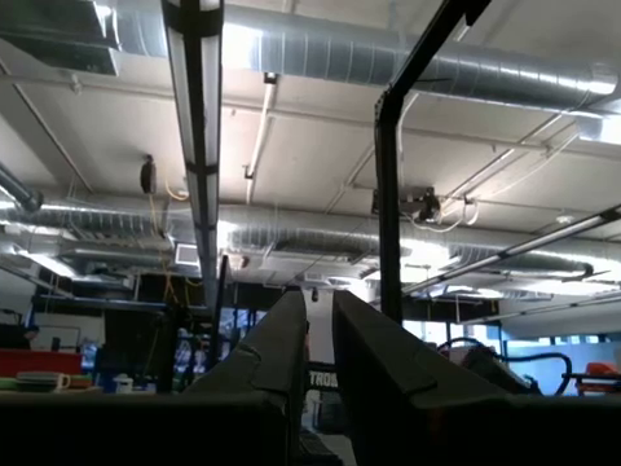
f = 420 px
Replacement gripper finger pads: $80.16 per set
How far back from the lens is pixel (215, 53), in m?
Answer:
1.63
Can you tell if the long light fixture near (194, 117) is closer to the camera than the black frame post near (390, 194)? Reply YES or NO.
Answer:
NO
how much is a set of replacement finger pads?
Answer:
A set of replacement gripper finger pads costs $80.16.
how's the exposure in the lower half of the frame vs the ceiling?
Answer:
The lower half is dark and mostly in shadow, while the ceiling is bright.
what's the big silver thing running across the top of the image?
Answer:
a metal air duct
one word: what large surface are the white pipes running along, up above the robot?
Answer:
ceiling
